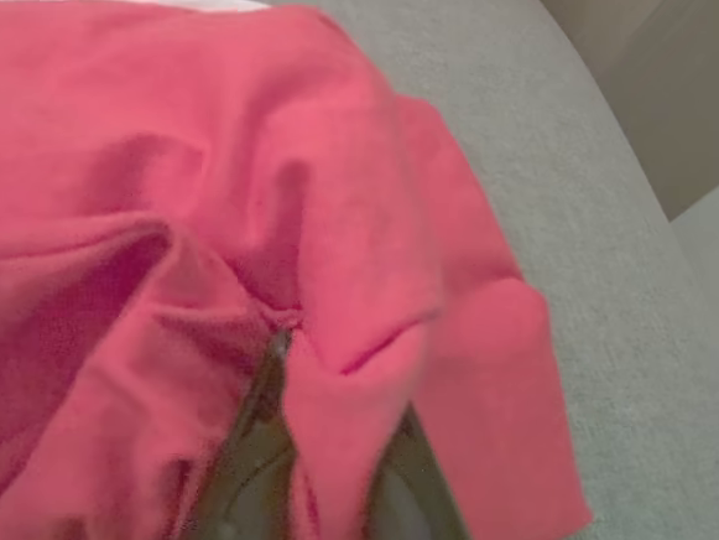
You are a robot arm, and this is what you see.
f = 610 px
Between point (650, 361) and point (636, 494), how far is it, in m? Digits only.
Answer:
0.060
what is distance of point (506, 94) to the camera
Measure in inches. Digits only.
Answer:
12.5
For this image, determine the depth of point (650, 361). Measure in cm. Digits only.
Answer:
25.1
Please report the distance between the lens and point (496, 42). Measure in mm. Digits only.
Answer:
348
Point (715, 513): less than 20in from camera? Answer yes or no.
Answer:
Yes.
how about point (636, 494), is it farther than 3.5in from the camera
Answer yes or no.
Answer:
Yes.
